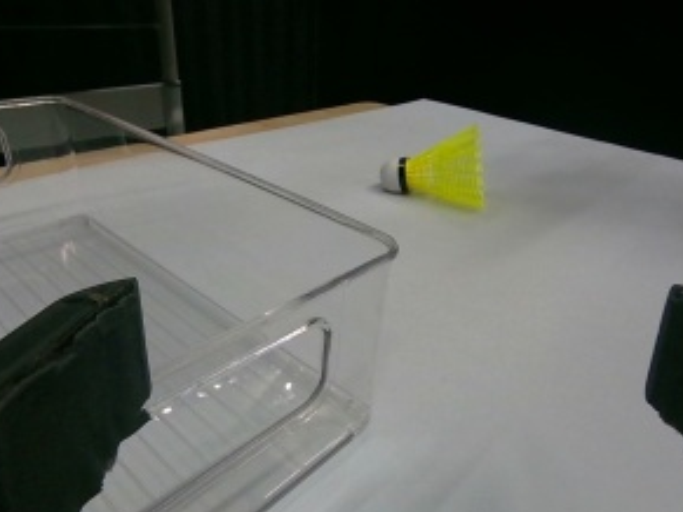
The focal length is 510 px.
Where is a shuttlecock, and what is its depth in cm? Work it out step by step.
Position in the image: (444, 167)
Opposite edges: (383, 167), (482, 167)
Size in pixels = 482 - 383 = 99 px
Actual size: about 7.6 cm
Distance from the camera = focal length * actual size / size in pixels = 510 * 7.6 / 99 = 39.2 cm
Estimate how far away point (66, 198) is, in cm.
34.1
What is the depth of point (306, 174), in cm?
44.1
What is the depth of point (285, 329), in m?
0.14
